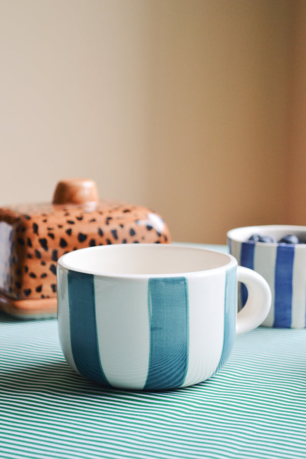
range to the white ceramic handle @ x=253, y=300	0.448 meters.
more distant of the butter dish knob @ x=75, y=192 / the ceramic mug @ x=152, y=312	The butter dish knob.
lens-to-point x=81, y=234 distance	0.564 meters.
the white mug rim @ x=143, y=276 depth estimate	0.391 meters.
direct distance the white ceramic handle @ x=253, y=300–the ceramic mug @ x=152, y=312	0.085 meters.
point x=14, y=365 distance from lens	0.452 meters.
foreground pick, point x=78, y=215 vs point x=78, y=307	Point x=78, y=307.
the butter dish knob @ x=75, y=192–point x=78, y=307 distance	0.223 meters.
